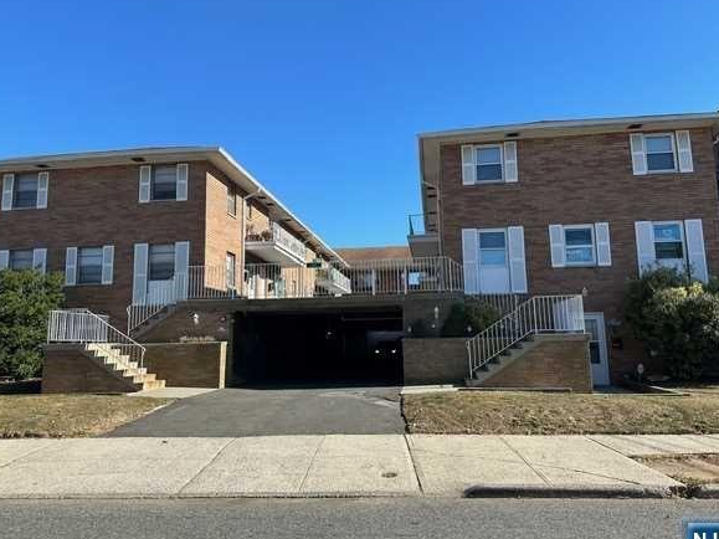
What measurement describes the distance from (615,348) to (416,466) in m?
12.6

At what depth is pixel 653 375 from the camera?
670 inches

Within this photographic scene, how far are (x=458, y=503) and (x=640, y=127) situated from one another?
16.5 meters

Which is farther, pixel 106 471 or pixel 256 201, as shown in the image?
pixel 256 201

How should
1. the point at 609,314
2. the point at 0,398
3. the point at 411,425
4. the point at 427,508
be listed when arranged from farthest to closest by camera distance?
the point at 609,314
the point at 0,398
the point at 411,425
the point at 427,508

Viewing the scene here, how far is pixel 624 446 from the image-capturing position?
8383mm

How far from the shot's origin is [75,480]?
7011 millimetres

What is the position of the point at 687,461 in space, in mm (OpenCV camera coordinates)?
(4121, 2411, 7519)

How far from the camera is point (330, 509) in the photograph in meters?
5.77

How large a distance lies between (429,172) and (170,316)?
436 inches

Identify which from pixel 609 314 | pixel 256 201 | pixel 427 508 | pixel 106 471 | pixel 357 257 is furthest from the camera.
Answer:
pixel 357 257

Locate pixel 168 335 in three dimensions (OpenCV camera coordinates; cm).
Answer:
(-577, 200, 1812)

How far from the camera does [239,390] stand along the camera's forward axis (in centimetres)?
1572

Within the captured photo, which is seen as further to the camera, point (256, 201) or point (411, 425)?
point (256, 201)

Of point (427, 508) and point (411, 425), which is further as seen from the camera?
point (411, 425)

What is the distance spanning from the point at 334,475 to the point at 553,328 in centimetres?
1044

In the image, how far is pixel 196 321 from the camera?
18.0 metres

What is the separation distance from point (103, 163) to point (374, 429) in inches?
633

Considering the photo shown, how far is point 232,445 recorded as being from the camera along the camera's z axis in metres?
8.77

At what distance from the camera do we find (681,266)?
712 inches

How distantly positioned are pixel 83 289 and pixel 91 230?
2118mm

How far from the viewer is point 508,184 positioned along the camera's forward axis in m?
19.2

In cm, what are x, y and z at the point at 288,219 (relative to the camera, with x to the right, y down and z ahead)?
(-358, -255, 3023)
